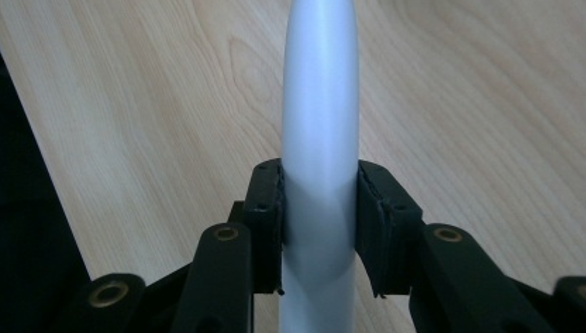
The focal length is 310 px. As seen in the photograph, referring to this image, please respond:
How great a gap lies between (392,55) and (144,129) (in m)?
0.148

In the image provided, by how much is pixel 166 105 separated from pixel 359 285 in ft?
0.478

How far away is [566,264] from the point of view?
0.485 feet

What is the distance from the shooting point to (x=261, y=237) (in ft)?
0.245

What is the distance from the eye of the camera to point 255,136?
0.560 feet

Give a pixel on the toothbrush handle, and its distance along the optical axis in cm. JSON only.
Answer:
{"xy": [319, 137], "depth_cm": 8.8}

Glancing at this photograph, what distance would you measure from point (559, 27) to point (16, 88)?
1.049 feet

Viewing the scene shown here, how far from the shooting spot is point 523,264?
0.490 ft

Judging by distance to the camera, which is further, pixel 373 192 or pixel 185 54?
pixel 185 54

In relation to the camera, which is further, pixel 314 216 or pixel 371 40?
pixel 371 40

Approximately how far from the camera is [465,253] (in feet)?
0.205

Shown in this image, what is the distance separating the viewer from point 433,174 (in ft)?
0.524

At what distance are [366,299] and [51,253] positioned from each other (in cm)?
17.8

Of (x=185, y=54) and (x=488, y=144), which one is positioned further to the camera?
(x=185, y=54)

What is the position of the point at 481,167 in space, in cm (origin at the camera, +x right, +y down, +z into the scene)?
(9.7, 0.0, 15.8)

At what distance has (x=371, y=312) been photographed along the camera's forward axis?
15.1cm

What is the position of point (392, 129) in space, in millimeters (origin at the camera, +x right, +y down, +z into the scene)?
(54, -20, 165)

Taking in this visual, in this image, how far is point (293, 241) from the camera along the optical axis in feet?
0.300
